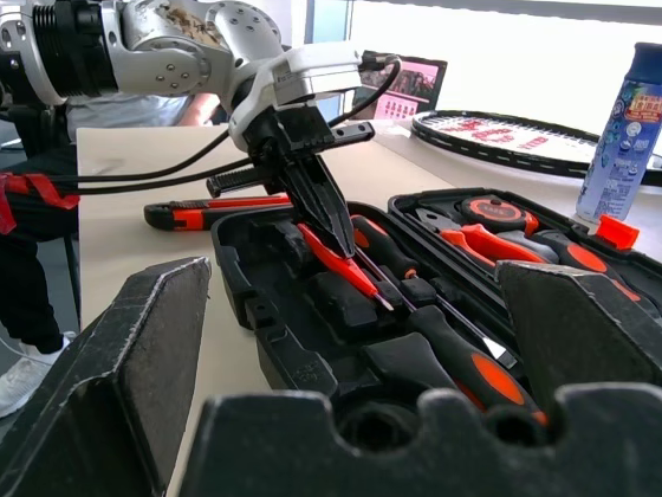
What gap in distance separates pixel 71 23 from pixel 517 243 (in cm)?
31.9

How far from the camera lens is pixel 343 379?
22.2cm

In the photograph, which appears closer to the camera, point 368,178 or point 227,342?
point 227,342

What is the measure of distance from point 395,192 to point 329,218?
0.680 feet

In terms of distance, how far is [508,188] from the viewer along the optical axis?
52.5 centimetres

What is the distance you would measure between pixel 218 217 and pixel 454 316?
204mm

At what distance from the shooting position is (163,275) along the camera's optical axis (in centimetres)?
7.8

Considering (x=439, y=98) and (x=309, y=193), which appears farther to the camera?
(x=439, y=98)

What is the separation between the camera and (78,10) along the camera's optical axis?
0.924 feet

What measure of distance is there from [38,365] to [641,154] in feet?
4.41

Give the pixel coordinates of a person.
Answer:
(21, 251)

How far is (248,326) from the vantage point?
26.4 centimetres

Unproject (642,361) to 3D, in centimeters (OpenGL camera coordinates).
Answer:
(4.1, -1.5, -6.1)

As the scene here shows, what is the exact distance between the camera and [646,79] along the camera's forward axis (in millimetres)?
399

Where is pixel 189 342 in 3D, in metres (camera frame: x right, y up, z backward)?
(-0.027, -0.018, -0.087)

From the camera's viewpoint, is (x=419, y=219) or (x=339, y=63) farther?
(x=419, y=219)

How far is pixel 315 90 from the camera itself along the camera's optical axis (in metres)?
0.26

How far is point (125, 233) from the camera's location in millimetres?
359
